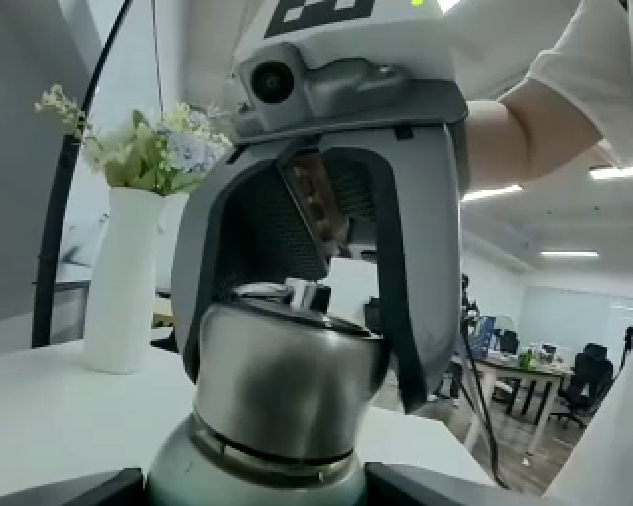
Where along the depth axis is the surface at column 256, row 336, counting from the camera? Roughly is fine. 7 cm
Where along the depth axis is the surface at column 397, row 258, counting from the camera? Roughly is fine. 9 cm
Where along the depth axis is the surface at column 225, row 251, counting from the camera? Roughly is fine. 12 cm
